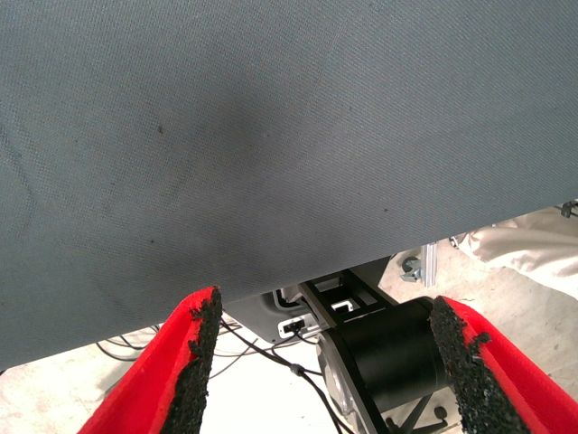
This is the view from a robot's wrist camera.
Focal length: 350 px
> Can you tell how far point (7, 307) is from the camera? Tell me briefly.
Approximately 0.140 meters.
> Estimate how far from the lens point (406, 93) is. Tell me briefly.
That's 0.150 meters.
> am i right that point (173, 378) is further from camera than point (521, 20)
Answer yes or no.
No
